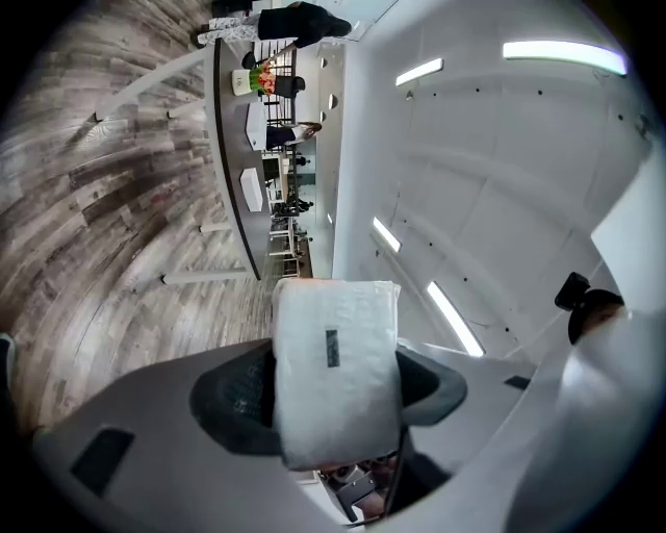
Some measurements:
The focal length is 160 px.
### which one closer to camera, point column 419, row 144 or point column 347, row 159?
Point column 419, row 144.

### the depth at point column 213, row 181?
1.47 meters.

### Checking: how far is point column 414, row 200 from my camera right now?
3.26 meters.

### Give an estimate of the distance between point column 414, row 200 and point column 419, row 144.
1.30 meters.

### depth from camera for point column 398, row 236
3.98 meters.

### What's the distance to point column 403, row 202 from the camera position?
3.64 meters.

